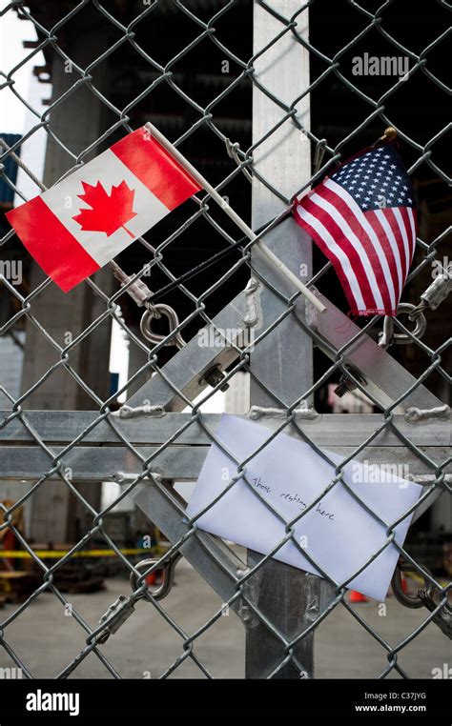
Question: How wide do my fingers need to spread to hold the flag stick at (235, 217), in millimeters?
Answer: 4

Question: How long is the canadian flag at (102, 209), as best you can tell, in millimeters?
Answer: 139

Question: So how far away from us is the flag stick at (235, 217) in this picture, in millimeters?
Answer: 771

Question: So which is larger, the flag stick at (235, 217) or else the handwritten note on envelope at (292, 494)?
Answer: flag stick

